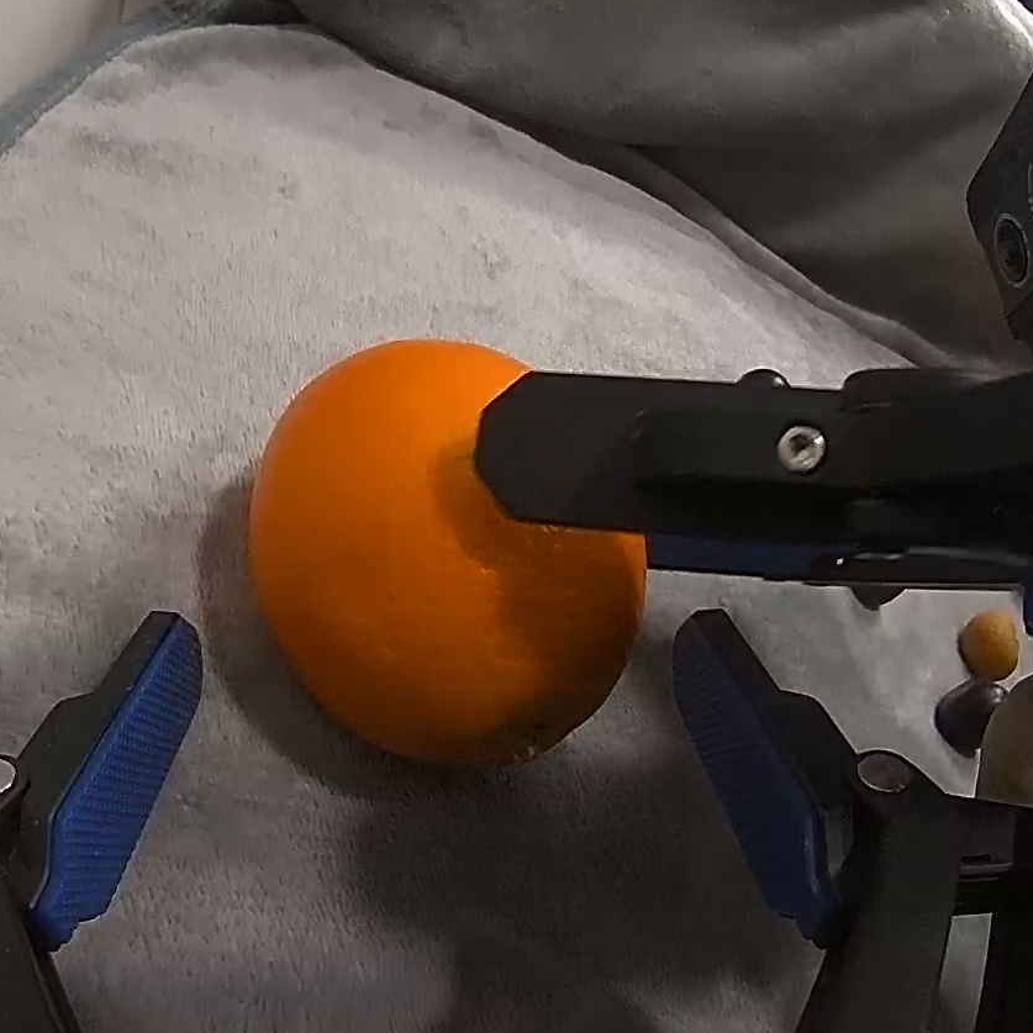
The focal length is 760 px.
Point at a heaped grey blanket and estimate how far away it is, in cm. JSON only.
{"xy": [356, 971], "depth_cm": 9.4}
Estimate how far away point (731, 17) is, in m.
0.276
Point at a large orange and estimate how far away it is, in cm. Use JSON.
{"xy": [452, 632], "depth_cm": 9.6}
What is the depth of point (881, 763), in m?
0.072
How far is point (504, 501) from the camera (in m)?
0.090
